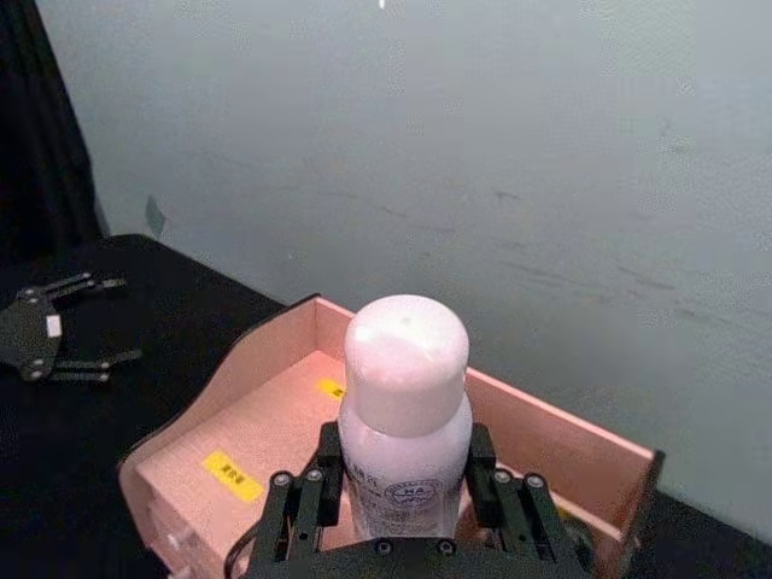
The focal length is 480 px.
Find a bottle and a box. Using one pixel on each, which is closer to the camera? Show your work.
Bottle: pixel (405, 410), depth ≈ 11.8 cm
Box: pixel (194, 479), depth ≈ 30.7 cm
Depths: 11.8 < 30.7
Closer to the camera: bottle
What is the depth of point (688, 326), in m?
0.345
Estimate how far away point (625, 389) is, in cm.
39.5
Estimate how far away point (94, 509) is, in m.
0.376
